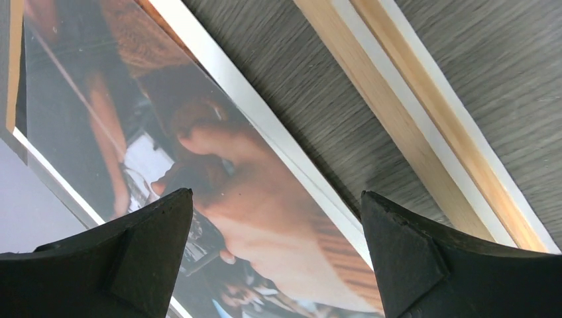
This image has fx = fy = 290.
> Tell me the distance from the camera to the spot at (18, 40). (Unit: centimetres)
23.3 centimeters
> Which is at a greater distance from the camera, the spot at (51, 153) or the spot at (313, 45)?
the spot at (51, 153)
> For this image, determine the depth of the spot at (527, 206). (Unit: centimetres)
12.2 centimeters
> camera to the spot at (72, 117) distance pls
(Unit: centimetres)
25.3 centimeters
